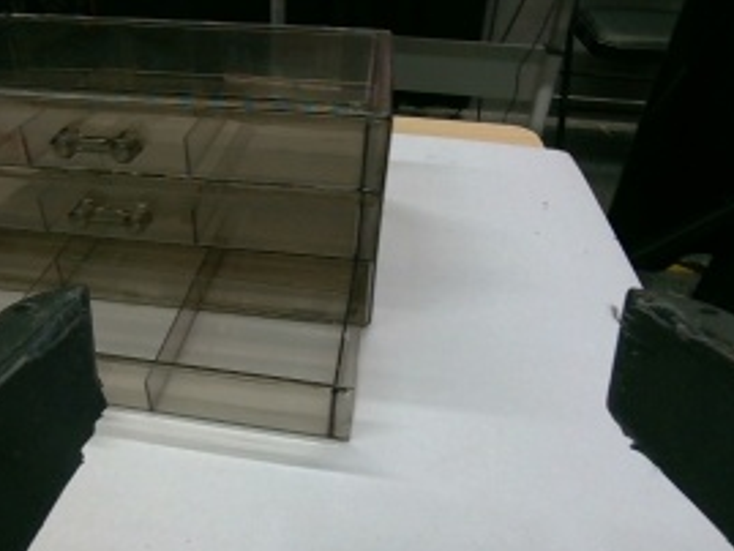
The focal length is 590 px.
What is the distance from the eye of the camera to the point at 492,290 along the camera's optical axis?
1.025 ft

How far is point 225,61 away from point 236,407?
19.6 cm

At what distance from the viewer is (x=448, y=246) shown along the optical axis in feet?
1.128

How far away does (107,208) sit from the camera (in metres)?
0.244

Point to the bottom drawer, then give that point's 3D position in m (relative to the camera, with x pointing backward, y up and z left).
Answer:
[132,336], at (-0.261, -0.028, 0.108)

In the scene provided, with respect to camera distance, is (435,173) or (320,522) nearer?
(320,522)

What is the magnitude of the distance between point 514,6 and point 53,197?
193.3 cm

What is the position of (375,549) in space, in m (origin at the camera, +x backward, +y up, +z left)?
(-0.192, -0.089, -0.002)

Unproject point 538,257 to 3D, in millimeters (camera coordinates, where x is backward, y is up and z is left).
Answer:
(-342, 10, -94)

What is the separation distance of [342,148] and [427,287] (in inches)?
4.26

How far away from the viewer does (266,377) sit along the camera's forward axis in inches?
8.02

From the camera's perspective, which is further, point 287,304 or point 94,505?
point 287,304

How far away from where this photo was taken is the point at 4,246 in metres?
0.264

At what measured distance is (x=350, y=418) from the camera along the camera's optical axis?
217 millimetres

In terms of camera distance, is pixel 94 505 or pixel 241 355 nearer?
pixel 94 505

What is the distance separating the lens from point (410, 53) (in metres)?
1.220

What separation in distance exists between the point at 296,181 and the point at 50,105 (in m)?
0.102

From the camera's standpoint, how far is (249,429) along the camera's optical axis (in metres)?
0.225
